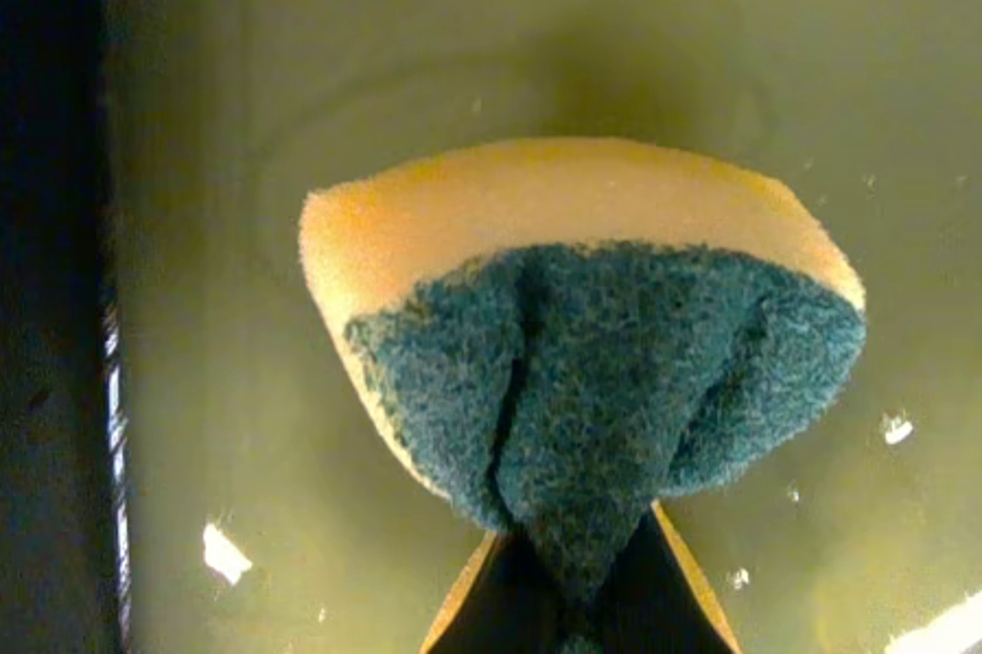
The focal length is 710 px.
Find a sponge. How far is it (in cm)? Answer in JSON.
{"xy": [589, 294], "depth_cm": 6.8}
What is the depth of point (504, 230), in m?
0.070
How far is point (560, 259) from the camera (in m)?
0.067
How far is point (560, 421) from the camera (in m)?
0.070
